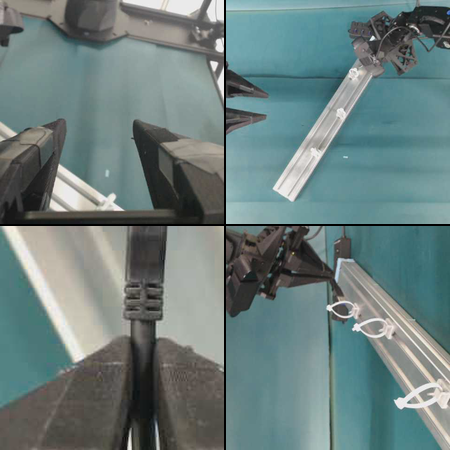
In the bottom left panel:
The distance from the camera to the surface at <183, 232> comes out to 207 mm.
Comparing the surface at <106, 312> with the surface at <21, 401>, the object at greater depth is the surface at <106, 312>.
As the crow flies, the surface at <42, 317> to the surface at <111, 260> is 30 mm.
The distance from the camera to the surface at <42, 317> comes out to 221 mm.
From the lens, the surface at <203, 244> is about 210 mm away.
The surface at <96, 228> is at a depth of 200 mm.
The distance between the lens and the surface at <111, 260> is 205 mm.
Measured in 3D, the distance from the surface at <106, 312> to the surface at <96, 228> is 24 mm.
